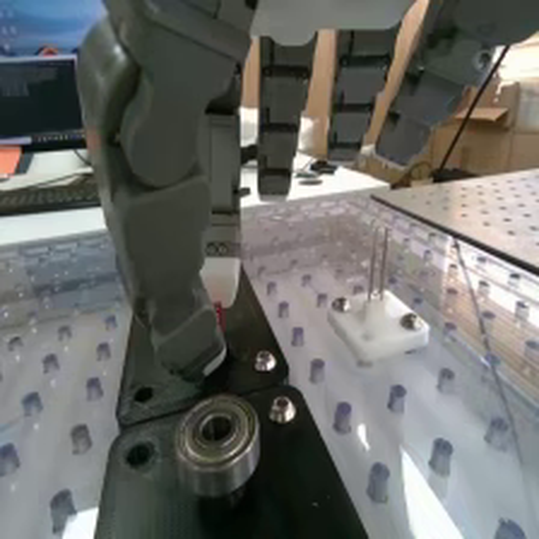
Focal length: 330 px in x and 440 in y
<question>will need to grip the round metal fitting seen at (200, 443), how wide is it
Report lengths in inches.</question>
<answer>0.9</answer>
